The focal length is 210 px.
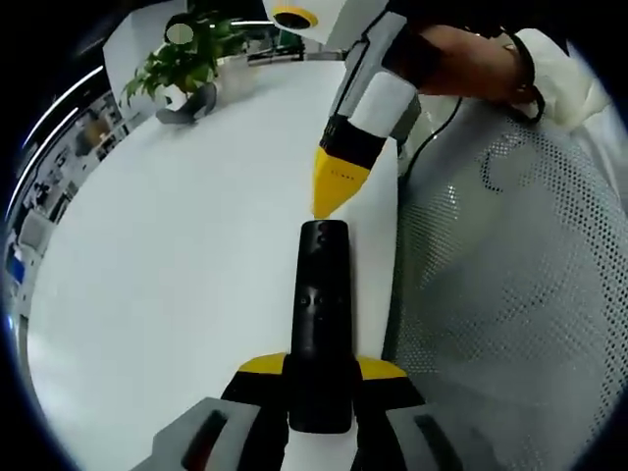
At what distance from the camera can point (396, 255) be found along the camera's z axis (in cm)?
17.5

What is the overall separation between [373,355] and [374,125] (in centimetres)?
13.3

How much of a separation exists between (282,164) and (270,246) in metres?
0.116

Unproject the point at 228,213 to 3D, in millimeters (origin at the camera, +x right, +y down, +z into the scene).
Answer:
(-97, -39, 190)

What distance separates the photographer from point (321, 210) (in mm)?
129

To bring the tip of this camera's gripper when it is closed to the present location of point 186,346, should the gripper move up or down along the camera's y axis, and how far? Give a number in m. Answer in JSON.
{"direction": "down", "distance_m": 0.023}

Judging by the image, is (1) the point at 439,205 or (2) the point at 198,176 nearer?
(1) the point at 439,205

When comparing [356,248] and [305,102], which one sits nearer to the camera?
[356,248]

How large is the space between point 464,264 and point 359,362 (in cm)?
9.2

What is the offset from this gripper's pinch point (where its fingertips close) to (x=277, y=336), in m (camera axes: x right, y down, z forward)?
(-0.030, 0.007, 0.007)

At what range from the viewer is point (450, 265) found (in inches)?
4.97

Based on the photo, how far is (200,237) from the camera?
0.175 metres

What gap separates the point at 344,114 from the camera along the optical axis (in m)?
0.085

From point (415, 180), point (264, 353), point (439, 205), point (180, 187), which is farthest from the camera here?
point (180, 187)

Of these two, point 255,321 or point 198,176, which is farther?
point 198,176

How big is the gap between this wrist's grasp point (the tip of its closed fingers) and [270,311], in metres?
0.041

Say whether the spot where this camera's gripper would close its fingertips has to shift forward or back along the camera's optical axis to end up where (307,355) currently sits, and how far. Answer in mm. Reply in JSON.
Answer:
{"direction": "back", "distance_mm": 21}

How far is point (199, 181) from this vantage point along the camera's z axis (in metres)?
0.222

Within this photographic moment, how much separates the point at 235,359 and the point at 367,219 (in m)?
0.156

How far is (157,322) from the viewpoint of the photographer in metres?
0.131

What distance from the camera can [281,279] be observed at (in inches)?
6.03

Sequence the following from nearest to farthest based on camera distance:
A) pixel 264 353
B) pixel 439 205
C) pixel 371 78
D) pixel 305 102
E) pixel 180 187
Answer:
pixel 371 78, pixel 264 353, pixel 439 205, pixel 180 187, pixel 305 102

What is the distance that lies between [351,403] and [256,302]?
0.096 m

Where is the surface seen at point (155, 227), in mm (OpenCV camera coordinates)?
(-203, -30, 186)

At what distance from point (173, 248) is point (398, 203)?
0.781ft

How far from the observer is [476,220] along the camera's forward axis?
11.4cm

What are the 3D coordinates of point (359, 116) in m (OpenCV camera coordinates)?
(0.016, -0.061, 0.078)
